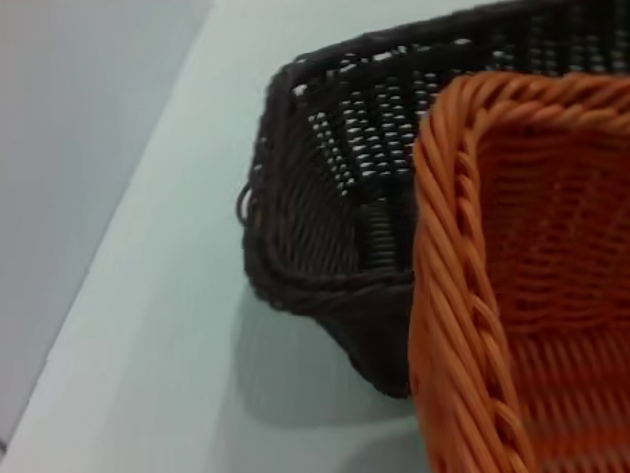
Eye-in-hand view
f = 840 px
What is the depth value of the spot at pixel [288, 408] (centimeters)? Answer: 46.9 centimeters
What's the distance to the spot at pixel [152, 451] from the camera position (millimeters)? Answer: 470 millimeters
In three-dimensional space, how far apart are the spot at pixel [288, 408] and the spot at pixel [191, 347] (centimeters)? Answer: 8.1 centimeters
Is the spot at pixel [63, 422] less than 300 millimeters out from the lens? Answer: no
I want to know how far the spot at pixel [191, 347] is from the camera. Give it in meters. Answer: 0.515 meters
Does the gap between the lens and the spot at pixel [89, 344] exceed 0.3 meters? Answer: yes
